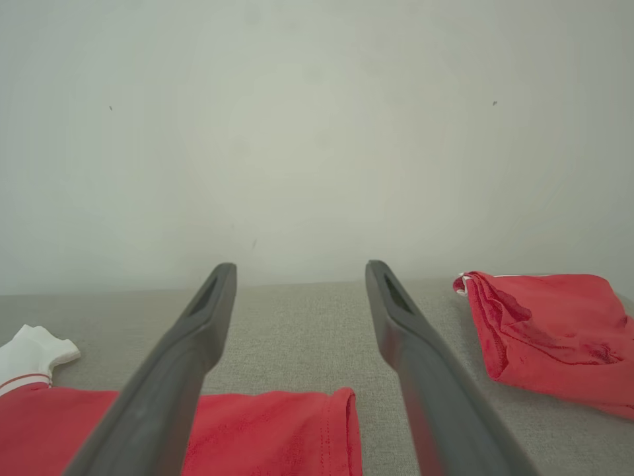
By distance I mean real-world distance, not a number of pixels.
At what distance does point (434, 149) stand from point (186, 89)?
0.383 m

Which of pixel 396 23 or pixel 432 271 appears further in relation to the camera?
pixel 432 271

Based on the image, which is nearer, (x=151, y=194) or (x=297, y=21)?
(x=297, y=21)

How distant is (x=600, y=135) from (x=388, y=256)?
36.1cm

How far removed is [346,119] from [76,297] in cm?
47.4

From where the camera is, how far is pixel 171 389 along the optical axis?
64 mm

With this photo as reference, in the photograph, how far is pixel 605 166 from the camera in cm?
49.9

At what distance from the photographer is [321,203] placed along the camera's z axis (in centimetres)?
54.6

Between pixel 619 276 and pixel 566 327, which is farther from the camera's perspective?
pixel 619 276

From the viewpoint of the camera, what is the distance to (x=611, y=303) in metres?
0.309

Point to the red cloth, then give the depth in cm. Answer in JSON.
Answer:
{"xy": [563, 338], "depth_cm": 23.5}

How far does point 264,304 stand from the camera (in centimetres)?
39.9

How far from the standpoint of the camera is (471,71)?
465 millimetres

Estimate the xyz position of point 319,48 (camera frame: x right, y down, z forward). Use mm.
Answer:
(2, -262, 465)

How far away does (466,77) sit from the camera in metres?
0.469

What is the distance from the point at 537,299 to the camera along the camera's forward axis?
0.941 feet

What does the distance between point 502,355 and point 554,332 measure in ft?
0.135

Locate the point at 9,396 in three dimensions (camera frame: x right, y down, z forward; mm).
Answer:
(-266, 136, 253)
